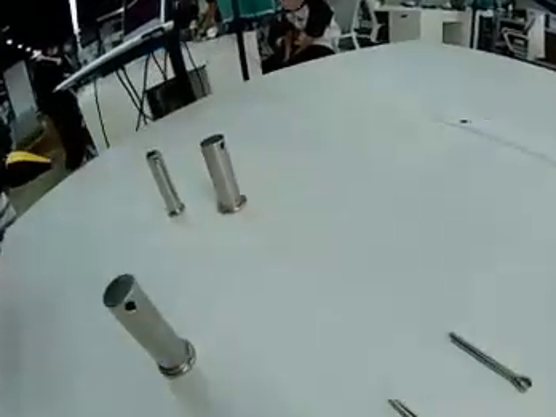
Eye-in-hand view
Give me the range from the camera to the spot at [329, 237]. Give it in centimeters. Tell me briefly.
About 23.4 cm.
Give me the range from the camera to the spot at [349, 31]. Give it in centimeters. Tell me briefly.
About 239.3 cm.
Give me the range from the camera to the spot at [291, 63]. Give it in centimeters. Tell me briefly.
About 230.8 cm.
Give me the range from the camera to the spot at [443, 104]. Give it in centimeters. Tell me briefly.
About 41.6 cm.
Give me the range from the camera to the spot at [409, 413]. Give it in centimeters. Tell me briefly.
About 12.3 cm.
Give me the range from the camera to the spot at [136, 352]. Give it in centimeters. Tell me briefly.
About 19.0 cm.
